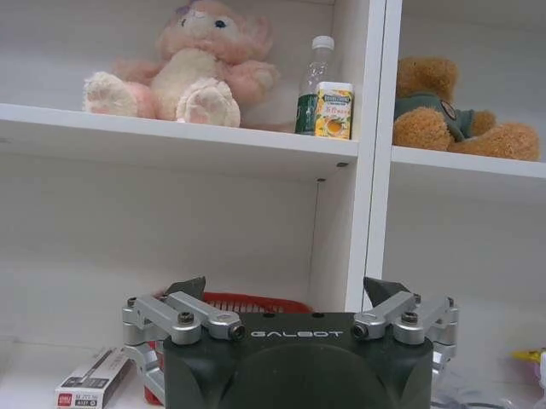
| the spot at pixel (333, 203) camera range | 46 cm |
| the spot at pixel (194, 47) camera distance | 49 cm |
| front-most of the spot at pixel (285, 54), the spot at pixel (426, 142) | The spot at pixel (426, 142) |
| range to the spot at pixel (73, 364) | 50 cm |
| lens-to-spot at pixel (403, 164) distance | 38 cm |
